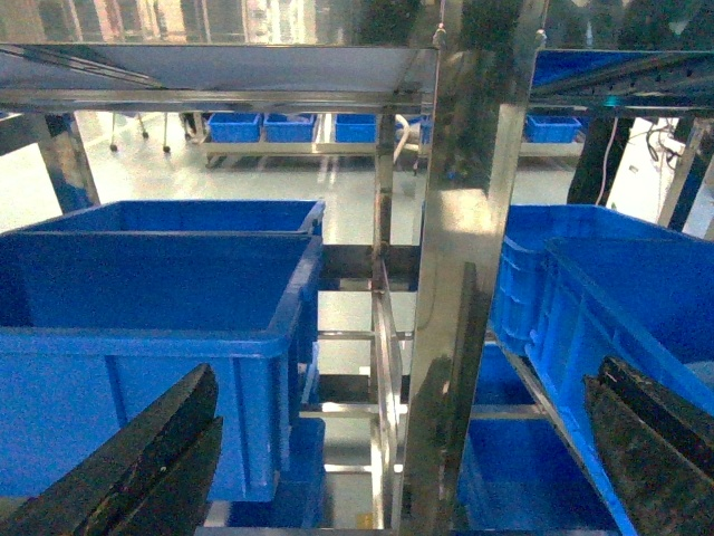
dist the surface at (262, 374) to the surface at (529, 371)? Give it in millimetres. About 462mm apart.
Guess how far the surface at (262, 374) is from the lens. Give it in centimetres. That's 35.6cm.
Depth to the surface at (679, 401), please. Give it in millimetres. I'd say 80mm.
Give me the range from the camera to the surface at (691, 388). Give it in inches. The depth is 11.9in.
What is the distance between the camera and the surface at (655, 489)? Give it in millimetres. About 84mm from the camera.
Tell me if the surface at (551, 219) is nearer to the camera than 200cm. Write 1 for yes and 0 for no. 1
